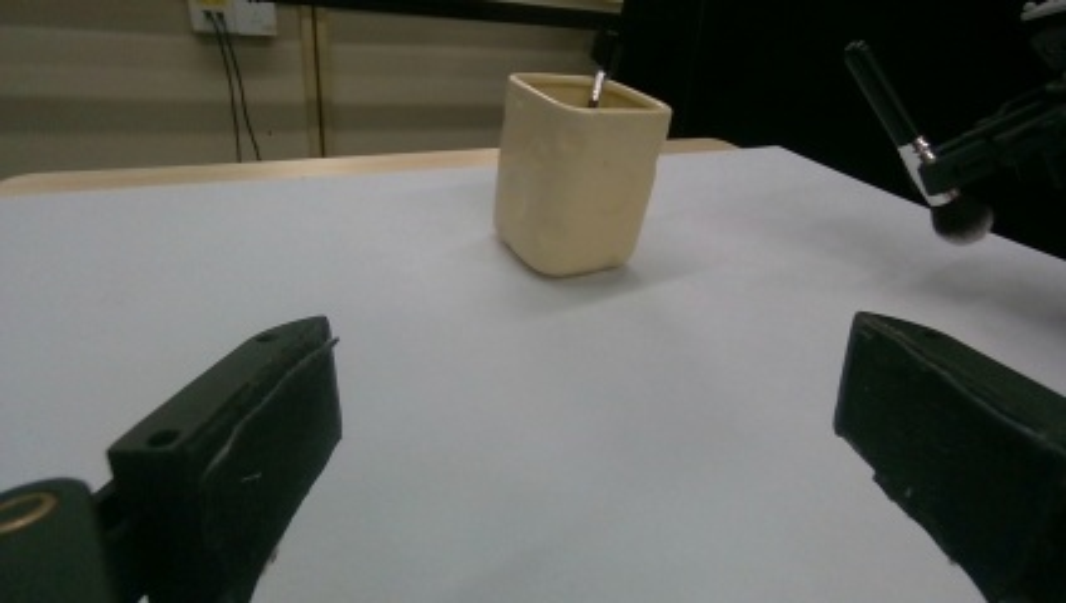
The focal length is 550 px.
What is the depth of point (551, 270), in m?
0.340
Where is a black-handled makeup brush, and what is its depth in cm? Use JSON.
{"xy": [961, 212], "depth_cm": 37.5}
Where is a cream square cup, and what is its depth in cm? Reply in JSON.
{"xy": [579, 152], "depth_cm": 29.8}
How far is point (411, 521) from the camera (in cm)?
19.4
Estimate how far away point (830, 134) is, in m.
1.139
